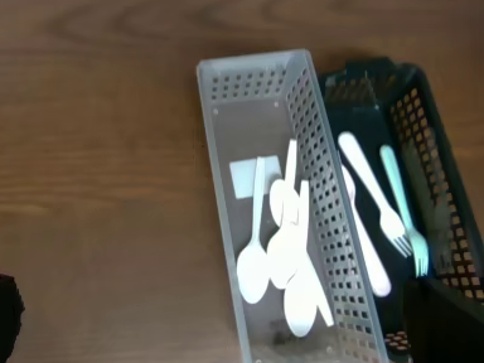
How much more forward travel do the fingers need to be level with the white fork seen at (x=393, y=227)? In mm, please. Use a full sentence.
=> The approach-axis offset between the TCP and the white fork seen at (x=393, y=227) is 317 mm.
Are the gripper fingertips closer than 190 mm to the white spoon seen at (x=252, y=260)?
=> No
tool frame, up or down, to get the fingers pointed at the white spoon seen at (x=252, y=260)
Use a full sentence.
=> For pointing at the white spoon seen at (x=252, y=260), the required vertical shift in gripper coordinates is down.
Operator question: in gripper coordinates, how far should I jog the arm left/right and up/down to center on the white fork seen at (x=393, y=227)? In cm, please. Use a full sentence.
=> The sideways and vertical offset from the gripper's axis to the white fork seen at (x=393, y=227) is 22 cm right and 21 cm down.
